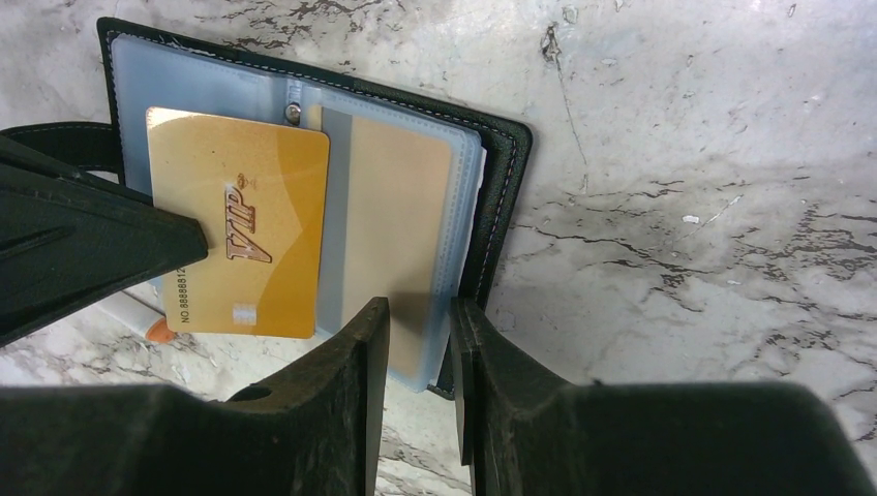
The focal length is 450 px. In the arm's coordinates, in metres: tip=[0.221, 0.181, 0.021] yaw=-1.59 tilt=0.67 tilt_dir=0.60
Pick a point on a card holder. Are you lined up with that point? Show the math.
Card holder: at (269, 82)
Spot straight below the gripper: (421, 305)
Error right in the image: about -0.050 m
Error up in the image: about 0.070 m
Image right, in the arm's axes = (cos(yaw), sin(yaw)) = (cos(-1.59), sin(-1.59)) = (-0.019, -1.000)
Image up, in the arm's axes = (-sin(yaw), cos(yaw)) = (1.000, -0.019)
Move = error right * image right + error up * image up = -0.050 * (-0.019, -1.000) + 0.070 * (1.000, -0.019) = (0.071, 0.049) m
Goal = tip + move = (0.221, 0.181) + (0.071, 0.049) = (0.292, 0.230) m
Length of the move = sqrt(0.071^2 + 0.049^2) = 0.086 m
Lined up (within 0.02 m)? 0.086 >= 0.02, so no
